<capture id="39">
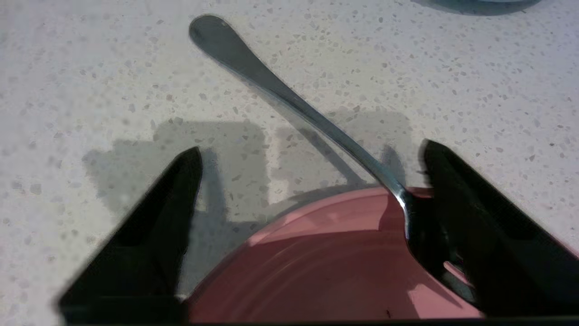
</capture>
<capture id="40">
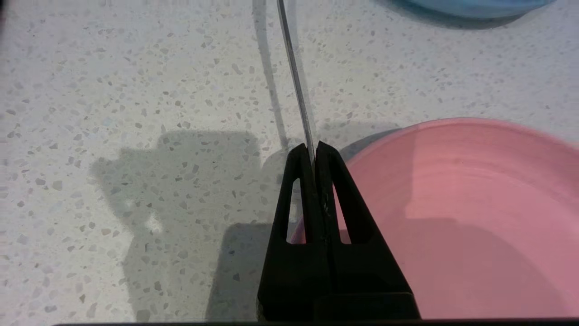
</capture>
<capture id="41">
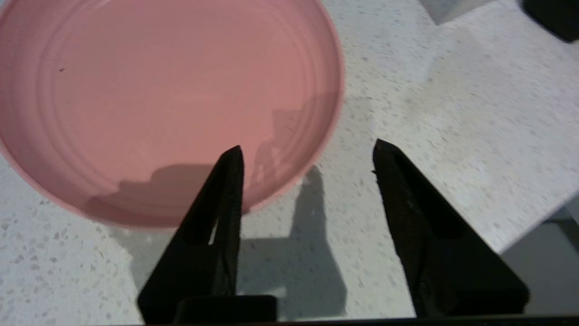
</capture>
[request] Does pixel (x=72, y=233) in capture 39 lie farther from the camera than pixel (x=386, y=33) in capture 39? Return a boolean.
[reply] False
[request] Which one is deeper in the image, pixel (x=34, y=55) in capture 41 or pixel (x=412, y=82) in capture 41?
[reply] Pixel (x=412, y=82) in capture 41.
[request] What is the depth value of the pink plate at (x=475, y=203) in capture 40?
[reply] Approx. 148 millimetres.
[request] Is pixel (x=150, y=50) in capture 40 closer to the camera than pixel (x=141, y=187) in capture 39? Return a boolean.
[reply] False
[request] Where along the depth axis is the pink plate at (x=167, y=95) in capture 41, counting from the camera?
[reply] Approx. 200 millimetres.
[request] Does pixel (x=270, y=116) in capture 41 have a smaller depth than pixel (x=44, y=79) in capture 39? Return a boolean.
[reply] False
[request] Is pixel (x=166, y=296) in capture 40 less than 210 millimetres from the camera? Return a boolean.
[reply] True
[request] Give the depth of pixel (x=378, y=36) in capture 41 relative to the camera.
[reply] Approx. 250 millimetres.
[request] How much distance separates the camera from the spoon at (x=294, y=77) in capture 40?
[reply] Approx. 164 millimetres.
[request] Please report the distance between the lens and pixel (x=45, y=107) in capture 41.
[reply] Approx. 185 millimetres.
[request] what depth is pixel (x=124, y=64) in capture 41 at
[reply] Approx. 200 millimetres.
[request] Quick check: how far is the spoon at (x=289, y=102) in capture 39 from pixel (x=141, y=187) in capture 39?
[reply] Approx. 77 millimetres.
